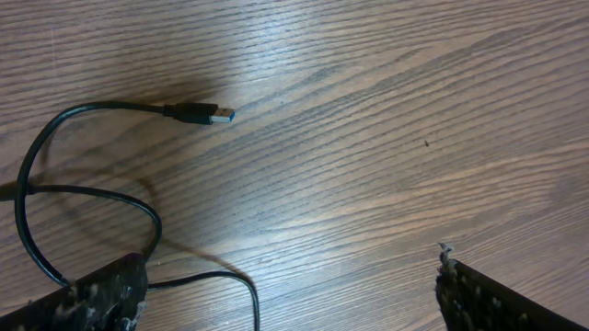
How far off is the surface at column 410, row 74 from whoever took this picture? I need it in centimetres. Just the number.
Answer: 24.7
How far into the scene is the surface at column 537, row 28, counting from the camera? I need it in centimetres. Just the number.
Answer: 26.1
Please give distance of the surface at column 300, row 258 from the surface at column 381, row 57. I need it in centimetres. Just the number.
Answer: 18.7
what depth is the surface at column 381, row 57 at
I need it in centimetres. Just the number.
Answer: 23.7
